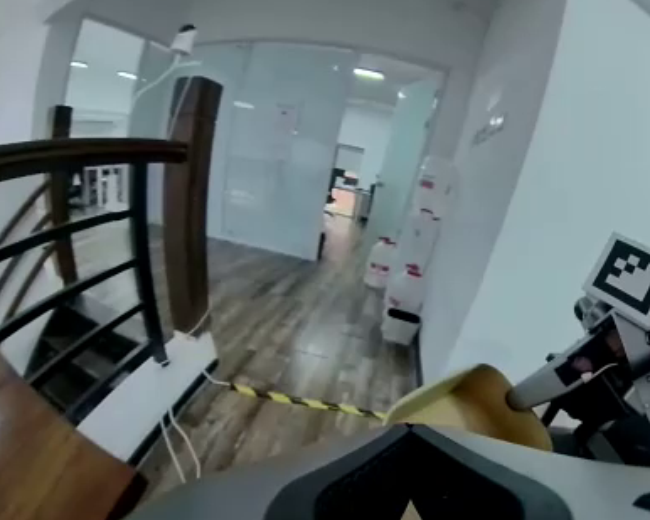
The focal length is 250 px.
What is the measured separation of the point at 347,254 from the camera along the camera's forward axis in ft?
11.347

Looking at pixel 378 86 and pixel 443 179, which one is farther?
pixel 378 86

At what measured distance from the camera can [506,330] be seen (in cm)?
81.5

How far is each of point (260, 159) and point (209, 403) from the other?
255.9cm

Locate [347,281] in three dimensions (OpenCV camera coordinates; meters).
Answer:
(0.225, 0.221, 2.610)

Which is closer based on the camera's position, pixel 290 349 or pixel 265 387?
pixel 265 387

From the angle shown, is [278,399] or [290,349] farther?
[290,349]

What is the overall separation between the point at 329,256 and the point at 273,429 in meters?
2.454

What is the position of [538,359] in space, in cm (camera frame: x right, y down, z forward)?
(91.7, 42.7, 79.8)

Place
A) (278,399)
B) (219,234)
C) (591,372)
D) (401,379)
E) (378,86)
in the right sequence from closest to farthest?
(591,372) < (278,399) < (401,379) < (378,86) < (219,234)

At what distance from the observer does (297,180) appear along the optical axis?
9.472 ft

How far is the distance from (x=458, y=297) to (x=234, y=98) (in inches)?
125.39

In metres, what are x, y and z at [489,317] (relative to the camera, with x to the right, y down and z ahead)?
(0.624, 0.213, 0.822)

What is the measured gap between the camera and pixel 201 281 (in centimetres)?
127.9

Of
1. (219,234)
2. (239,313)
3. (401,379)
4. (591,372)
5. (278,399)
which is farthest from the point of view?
(219,234)

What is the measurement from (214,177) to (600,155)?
3471mm

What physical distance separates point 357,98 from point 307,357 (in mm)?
3053

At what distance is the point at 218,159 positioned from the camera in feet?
10.036

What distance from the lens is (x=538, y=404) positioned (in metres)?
0.152

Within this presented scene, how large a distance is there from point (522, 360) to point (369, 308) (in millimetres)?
1391

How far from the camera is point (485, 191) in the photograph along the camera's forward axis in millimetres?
1003

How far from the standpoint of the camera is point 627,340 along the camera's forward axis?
0.319 ft

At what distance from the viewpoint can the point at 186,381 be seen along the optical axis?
1085mm
